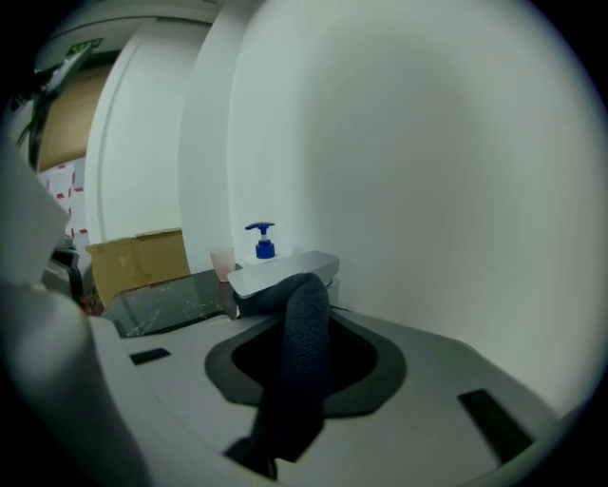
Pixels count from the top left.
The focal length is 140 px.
Depth ordering question: pixel [426, 264] in front of pixel [347, 224] relative to the camera?
a: Yes b: No
=> a
Which is further into the scene, pixel [400, 179] or pixel [192, 257]?
a: pixel [400, 179] b: pixel [192, 257]
=> b
Depth comparison between pixel [308, 247] and pixel [270, 191]: which is farther?
a: pixel [270, 191] b: pixel [308, 247]
=> a
Kindly provide the distance between pixel [270, 191] and pixel [316, 329].
a: 183 millimeters b: 296 millimeters
=> b
Find the distance between pixel [316, 329] and the camera.
a: 27 millimeters b: 73 millimeters c: 45 millimeters d: 17 millimeters
=> b
